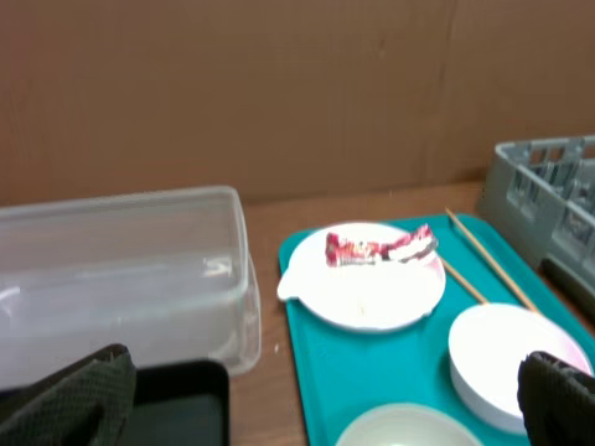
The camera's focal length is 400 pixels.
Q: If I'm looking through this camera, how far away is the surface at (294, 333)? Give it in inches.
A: Its depth is about 16 in.
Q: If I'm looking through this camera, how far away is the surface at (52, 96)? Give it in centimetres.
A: About 53 cm.
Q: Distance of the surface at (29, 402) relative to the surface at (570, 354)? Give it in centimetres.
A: About 41 cm.
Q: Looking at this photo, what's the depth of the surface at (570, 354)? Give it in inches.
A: I'd say 14 in.
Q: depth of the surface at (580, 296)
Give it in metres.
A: I'd estimate 0.44 m.
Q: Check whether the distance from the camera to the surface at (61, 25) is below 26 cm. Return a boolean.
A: false
